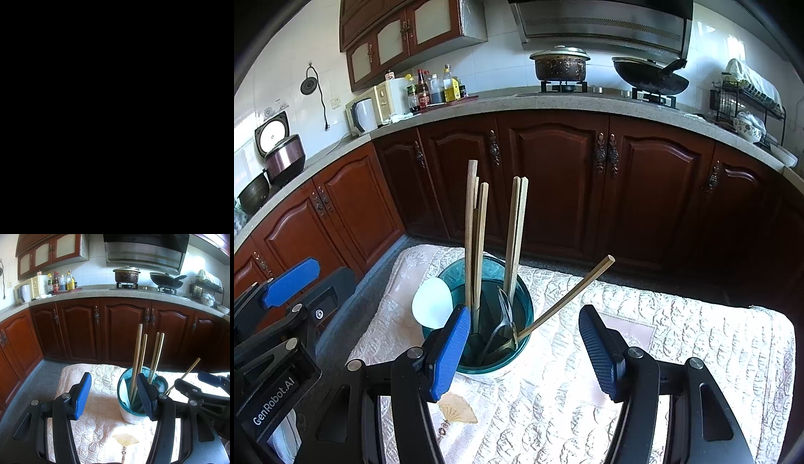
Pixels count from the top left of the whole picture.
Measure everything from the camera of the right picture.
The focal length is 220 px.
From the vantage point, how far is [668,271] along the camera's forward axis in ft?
2.856

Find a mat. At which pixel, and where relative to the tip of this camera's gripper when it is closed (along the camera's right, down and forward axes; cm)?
(679, 339), offset (22.8, 8.7, 11.2)

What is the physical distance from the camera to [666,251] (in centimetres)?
80.3

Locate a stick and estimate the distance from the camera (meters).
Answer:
(469, 228), 0.218 meters

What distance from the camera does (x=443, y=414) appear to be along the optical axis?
226mm

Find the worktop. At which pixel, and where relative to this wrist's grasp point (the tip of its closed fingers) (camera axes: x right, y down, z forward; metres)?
(391,324), offset (-0.228, 0.087, 0.195)

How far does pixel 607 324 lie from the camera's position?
28.3 centimetres

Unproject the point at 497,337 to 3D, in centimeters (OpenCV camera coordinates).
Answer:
(-2.5, 8.8, 21.9)

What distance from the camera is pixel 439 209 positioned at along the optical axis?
1093 mm

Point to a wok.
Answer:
[649,75]

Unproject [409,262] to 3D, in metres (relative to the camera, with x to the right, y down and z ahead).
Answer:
(-0.221, 0.018, 0.394)

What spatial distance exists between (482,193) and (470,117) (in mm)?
697

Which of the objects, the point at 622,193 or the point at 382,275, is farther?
the point at 382,275

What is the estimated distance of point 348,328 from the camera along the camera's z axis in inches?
34.94

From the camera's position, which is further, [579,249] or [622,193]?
[579,249]

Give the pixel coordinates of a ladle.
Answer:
[504,317]

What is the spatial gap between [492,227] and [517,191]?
889mm

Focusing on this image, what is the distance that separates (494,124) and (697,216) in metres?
0.853

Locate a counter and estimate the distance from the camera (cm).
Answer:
(590, 101), 53.4 cm

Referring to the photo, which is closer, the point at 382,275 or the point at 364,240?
the point at 364,240

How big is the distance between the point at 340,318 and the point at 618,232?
151.3 cm

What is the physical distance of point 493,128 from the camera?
2.343ft

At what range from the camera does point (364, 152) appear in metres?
0.873
